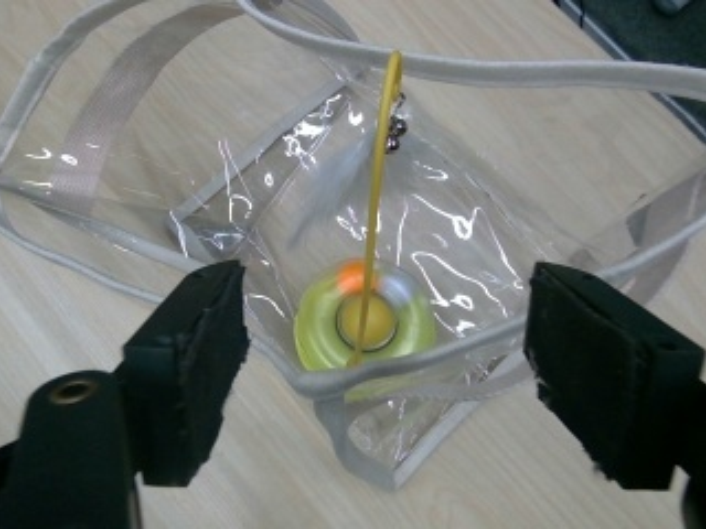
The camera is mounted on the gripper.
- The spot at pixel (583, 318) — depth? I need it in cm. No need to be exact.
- 8 cm.
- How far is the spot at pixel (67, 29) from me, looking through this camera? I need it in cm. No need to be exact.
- 23 cm.
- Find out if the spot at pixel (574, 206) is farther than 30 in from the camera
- No.
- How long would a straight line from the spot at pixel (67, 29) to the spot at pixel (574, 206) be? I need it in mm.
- 349 mm.
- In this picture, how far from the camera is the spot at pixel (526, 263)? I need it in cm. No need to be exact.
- 36 cm.
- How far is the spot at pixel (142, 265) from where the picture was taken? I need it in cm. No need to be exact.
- 34 cm.
